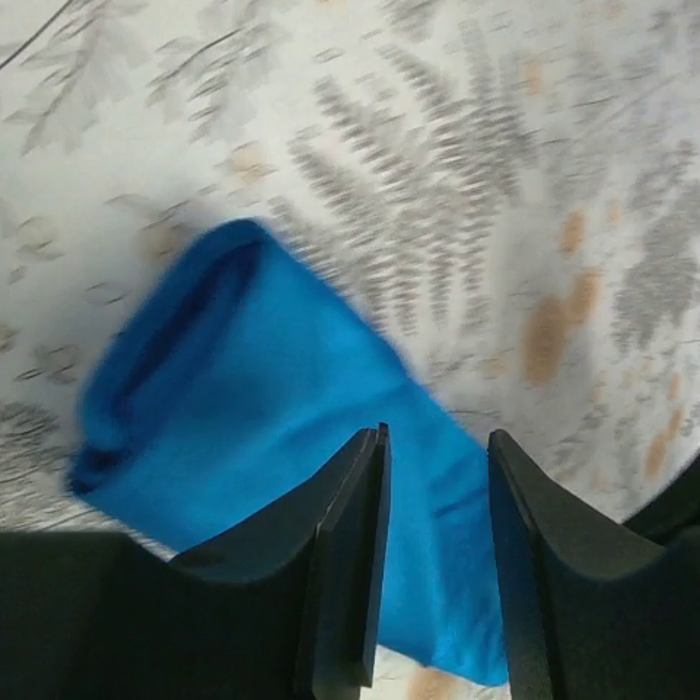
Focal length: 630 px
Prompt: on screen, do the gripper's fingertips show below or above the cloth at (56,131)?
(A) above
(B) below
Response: (B) below

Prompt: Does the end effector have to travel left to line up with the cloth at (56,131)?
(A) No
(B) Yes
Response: (B) Yes

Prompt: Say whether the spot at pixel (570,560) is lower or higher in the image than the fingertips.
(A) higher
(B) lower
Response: (B) lower

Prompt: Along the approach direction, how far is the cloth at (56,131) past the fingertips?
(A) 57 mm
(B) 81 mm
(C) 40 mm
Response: (C) 40 mm

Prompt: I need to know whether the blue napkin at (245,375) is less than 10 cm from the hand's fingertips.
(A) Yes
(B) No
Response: (A) Yes

